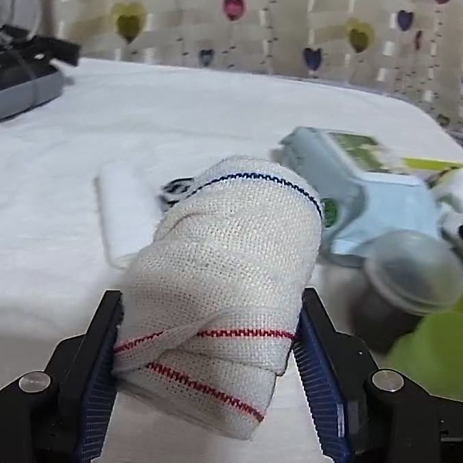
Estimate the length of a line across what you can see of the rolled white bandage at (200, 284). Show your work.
Real size ≈ 4.4 cm
Edge pixels: (129, 265), (300, 313)
Size in the image = √((300 - 129)² + (313 - 265)²) = 178 px
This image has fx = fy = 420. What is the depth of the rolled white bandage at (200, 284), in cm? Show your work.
Depth = focal length × real size / size in the image = 420 × 4.4 / 178 = 10.4 cm
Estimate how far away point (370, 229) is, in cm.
28.5
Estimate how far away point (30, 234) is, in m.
0.298
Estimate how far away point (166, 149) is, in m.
0.421
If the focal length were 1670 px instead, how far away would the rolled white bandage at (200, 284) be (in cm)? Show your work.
Depth = focal length × real size / size in the image = 1670 × 4.4 / 178 = 41.3 cm
